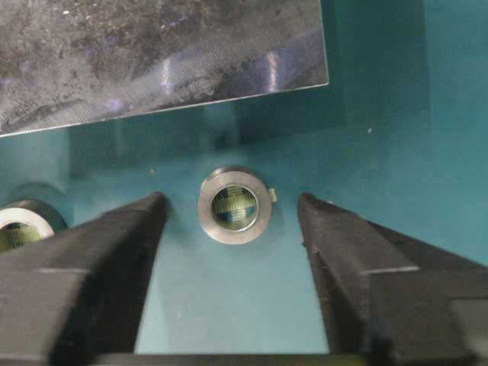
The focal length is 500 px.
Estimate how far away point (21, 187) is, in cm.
16.6
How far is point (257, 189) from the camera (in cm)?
16.7
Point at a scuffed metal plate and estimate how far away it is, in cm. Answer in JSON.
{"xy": [84, 61], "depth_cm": 13.4}
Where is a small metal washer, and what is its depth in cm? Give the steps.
Position in the image: (226, 177)
Edge pixels: (234, 166), (234, 244)
Span in pixels = 244 - 166 = 78 px
Real span: about 2.7 cm
Depth = focal length * real span / span in pixels = 500 * 2.7 / 78 = 17.3 cm
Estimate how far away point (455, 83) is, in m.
0.17
